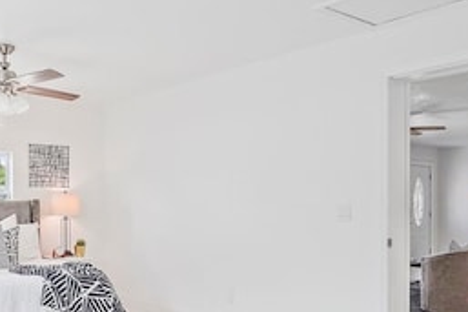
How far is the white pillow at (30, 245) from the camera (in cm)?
597.7
